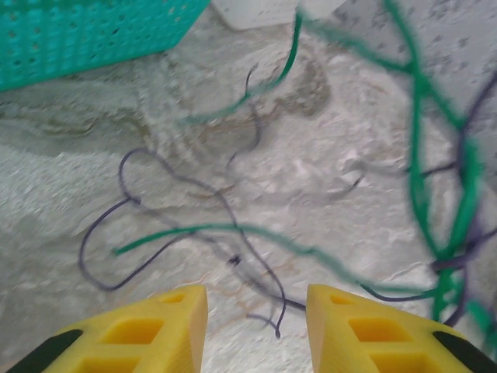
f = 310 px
Q: Relative to where the teal basket at pixel (50,38) is, is the white basket at pixel (242,15) farther from the lens or closer to it? Format: JSON
A: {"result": "farther"}
Q: Left or right in the image: which way should the teal basket at pixel (50,38) be moved to line up with the gripper? Format: JSON
A: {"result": "right"}
Q: which way does the white basket at pixel (242,15) need to move to get to the teal basket at pixel (50,38)? left or right? Format: JSON
A: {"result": "left"}
